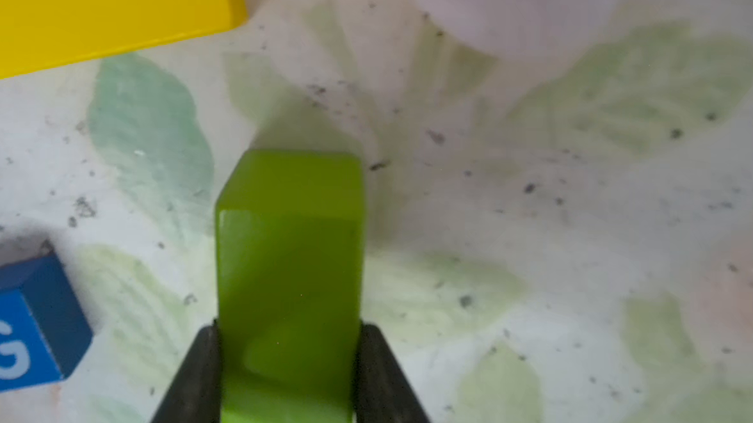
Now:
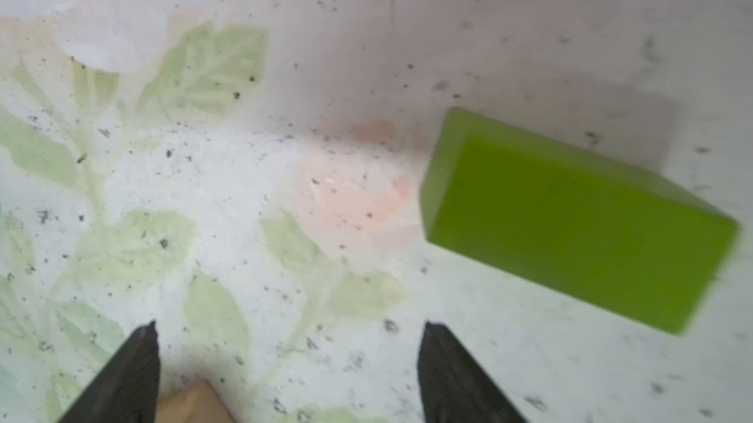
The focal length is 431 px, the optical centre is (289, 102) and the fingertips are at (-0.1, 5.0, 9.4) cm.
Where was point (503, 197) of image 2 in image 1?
out of view
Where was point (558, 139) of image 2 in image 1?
out of view
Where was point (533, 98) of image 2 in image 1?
out of view
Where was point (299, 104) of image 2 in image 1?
out of view
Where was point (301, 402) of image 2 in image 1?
out of view
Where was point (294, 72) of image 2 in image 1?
out of view
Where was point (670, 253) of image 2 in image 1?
out of view
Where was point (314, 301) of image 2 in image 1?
[653, 405]
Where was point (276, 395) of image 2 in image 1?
out of view
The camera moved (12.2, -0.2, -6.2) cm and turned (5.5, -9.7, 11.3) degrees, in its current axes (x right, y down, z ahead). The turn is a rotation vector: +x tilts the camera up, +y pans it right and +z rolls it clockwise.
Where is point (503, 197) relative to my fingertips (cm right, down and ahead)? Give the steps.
In image 1: out of view, so can't triangulate
Depth by eye ≈ 10.5 cm
Right of the camera = (x - centre x) × depth / focal length = (503 - 289) × 10.5 / 431 = 5.2 cm
Down from the camera = (y - centre y) × depth / focal length = (197 - 102) × 10.5 / 431 = 2.3 cm
Offset = (right, down, depth) - fingertips = (5.2, 2.3, 10.5) - (-0.1, 5.0, 9.4) = (5.3, -2.7, 1.1) cm
Between the fingers? no
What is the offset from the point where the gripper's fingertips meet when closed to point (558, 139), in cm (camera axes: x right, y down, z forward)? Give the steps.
In image 1: out of view, so can't triangulate
Depth by eye ≈ 12.5 cm
Right of the camera = (x - centre x) × depth / focal length = (558 - 289) × 12.5 / 431 = 7.8 cm
Down from the camera = (y - centre y) × depth / focal length = (139 - 102) × 12.5 / 431 = 1.1 cm
Offset = (right, down, depth) - fingertips = (7.8, 1.1, 12.5) - (-0.1, 5.0, 9.4) = (7.9, -3.9, 3.1) cm
Between the fingers? no
